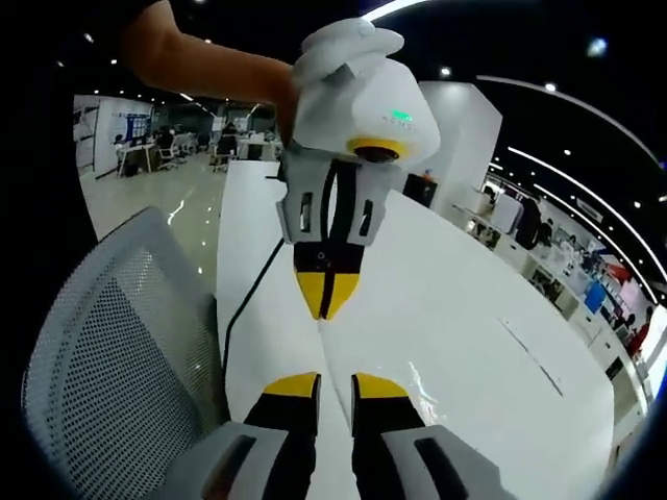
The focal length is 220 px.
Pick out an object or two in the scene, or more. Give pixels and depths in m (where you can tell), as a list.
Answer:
- chair (115, 344)
- black cable (250, 296)
- table (469, 313): 0.426 m

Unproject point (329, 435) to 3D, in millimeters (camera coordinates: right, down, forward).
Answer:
(-3, 171, 177)

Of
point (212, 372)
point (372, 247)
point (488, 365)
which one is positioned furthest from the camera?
point (372, 247)

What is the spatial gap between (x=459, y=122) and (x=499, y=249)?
1.59m

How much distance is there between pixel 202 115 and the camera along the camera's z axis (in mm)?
3669

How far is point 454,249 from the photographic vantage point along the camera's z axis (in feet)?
2.57

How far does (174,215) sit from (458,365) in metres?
3.07

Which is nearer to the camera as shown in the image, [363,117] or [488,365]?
[363,117]

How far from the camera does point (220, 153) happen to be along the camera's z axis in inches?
158.19

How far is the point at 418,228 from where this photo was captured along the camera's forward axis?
2.820ft

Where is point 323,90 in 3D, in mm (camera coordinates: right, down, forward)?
(-4, -82, 77)

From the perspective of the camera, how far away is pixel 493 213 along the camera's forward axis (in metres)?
1.94

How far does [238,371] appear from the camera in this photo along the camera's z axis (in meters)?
0.21

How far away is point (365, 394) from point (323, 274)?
104 millimetres

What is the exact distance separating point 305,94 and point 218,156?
530.5 cm

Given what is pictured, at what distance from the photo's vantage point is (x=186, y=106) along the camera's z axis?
10.863ft

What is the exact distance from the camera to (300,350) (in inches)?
10.37

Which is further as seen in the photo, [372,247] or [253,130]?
[253,130]
